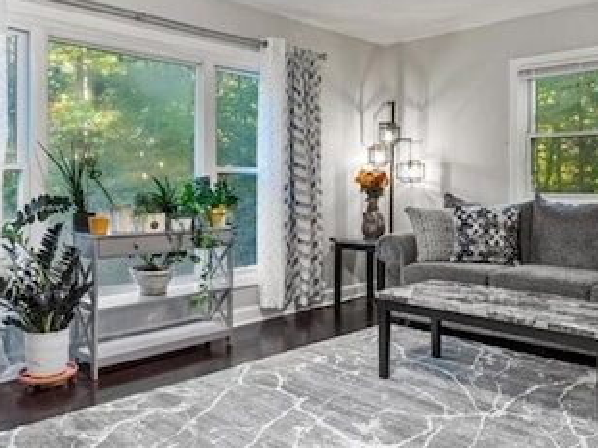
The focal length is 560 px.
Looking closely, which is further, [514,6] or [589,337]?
[514,6]

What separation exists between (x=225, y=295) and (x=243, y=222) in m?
0.82

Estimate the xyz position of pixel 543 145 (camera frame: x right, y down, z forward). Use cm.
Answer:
(208, -69, 482)

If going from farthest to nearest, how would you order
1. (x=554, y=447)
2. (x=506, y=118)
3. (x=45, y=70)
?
(x=506, y=118)
(x=45, y=70)
(x=554, y=447)

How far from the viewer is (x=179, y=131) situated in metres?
4.15

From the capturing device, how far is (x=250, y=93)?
4647 millimetres

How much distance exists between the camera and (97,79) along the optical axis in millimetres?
3643

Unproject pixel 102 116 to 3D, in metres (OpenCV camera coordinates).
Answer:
(-1.31, -0.73, 3.68)

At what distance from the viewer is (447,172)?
5.33 meters

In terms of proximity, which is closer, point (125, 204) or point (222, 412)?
point (222, 412)

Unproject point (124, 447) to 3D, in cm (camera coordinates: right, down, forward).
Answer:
(-74, 93, 244)

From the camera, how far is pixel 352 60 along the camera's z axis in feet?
17.7

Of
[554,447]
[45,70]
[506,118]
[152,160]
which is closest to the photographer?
[554,447]

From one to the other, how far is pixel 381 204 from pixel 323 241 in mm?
942

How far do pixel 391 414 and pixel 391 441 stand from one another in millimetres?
278

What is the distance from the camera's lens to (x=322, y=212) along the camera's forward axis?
5031mm

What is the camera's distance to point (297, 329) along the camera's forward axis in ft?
14.3

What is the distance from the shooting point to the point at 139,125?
153 inches

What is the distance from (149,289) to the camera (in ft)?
12.0

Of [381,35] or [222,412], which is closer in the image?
[222,412]

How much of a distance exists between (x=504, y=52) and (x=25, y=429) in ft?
14.8

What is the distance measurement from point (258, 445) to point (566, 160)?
3.60m

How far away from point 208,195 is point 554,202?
8.84 ft
